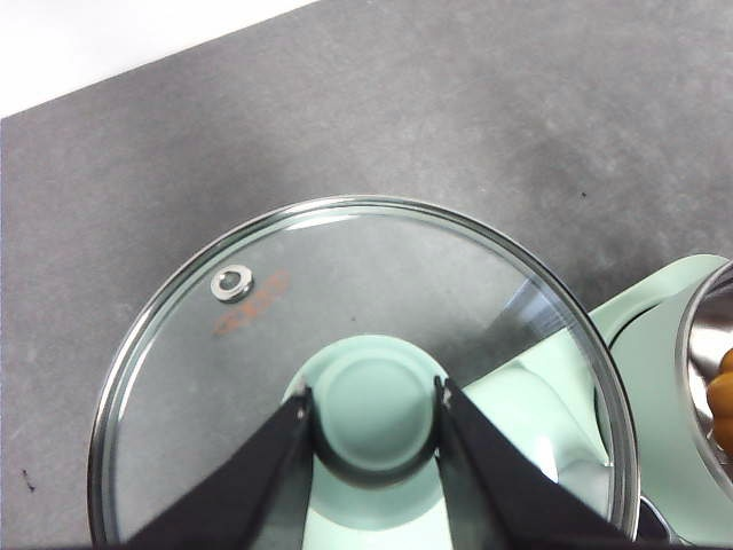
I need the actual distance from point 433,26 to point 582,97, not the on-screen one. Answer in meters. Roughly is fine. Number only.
0.15
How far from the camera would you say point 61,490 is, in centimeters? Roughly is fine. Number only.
33
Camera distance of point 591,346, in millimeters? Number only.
164
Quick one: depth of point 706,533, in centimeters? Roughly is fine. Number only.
26
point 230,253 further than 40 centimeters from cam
no
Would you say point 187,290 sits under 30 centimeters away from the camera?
yes
